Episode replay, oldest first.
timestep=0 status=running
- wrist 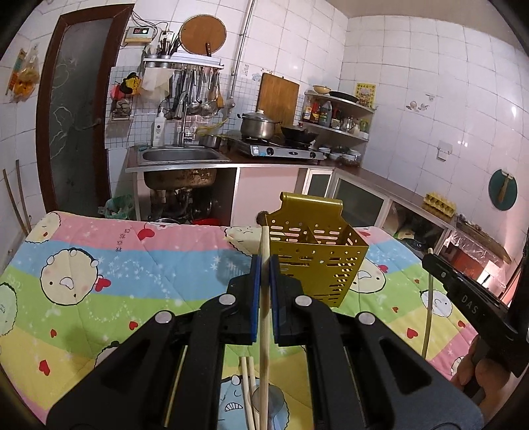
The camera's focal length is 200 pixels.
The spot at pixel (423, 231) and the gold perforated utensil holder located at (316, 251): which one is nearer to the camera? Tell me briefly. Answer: That's the gold perforated utensil holder located at (316, 251).
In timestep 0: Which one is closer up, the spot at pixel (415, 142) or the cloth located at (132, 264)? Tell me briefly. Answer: The closer one is the cloth located at (132, 264).
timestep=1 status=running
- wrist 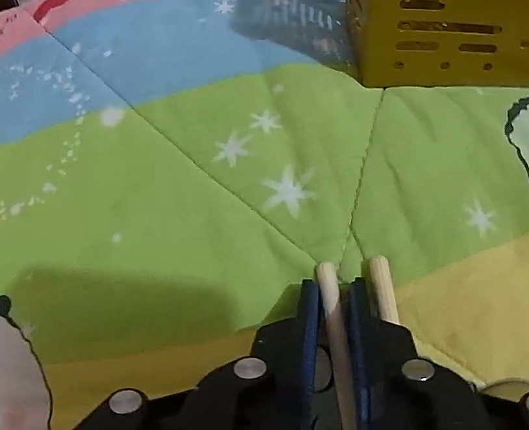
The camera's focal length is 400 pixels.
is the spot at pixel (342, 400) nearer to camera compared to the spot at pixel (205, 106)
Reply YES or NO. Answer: YES
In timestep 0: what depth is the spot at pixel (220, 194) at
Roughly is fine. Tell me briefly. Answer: I'd say 4 feet.
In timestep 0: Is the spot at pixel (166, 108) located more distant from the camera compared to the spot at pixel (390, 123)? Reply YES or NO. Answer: NO
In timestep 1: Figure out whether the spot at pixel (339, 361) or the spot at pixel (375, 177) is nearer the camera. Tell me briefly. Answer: Closer: the spot at pixel (339, 361)
